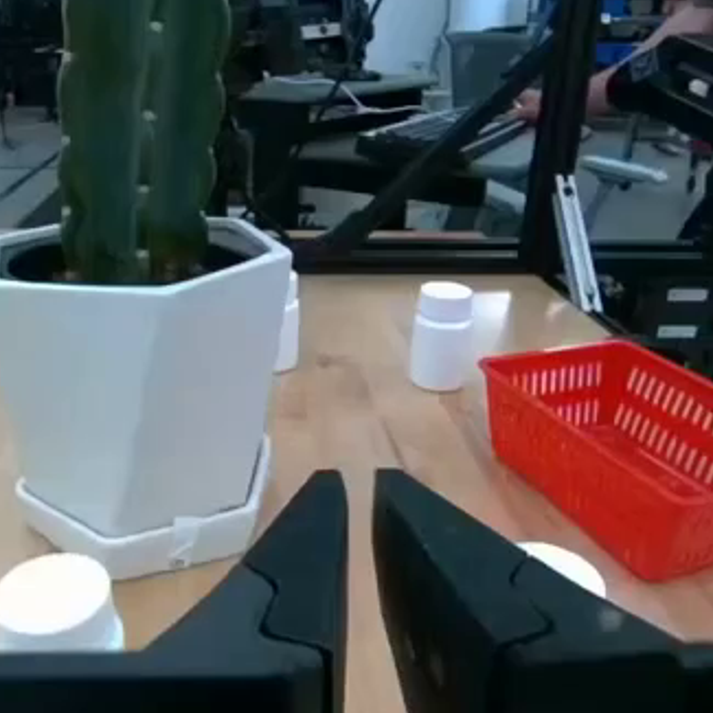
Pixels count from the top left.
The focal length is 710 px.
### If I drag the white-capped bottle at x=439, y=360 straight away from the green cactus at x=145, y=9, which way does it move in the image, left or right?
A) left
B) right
B)

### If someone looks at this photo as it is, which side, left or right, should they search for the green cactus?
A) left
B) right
A)

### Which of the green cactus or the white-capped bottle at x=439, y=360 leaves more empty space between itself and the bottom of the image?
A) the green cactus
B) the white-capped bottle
A)

